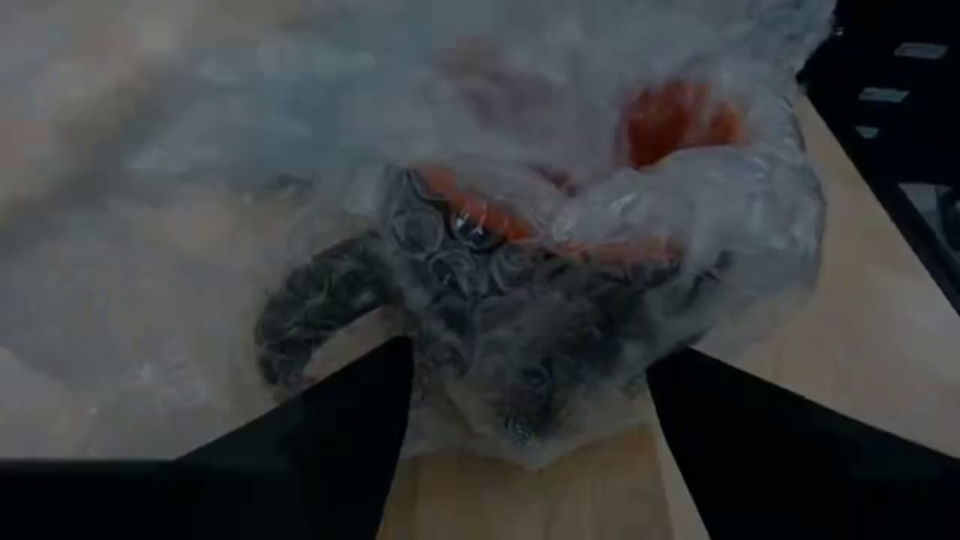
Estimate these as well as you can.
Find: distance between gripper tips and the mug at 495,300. 0.9 inches
